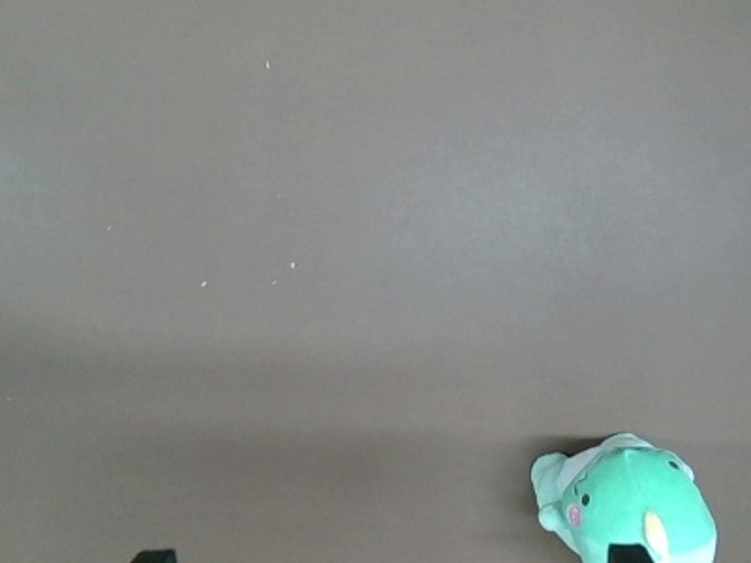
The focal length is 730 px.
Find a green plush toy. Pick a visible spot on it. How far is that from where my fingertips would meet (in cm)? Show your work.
Where the fingertips would meet: pixel (394, 560), depth: about 16.4 cm
Green plush toy: pixel (628, 490), depth: about 49.8 cm
Forward = object depth - fingertip depth = 49.8 - 16.4 = 33.4 cm
Right of the fingertips: about 13.8 cm
Down from the fingertips: about 7.4 cm
Total distance = sqrt(forward^2 + right^2 + down^2) = sqrt(33.4^2 + 13.8^2 + 7.4^2) = 36.9 cm
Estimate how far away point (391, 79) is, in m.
0.645
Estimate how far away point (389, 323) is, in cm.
65.5
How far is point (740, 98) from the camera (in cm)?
64.9
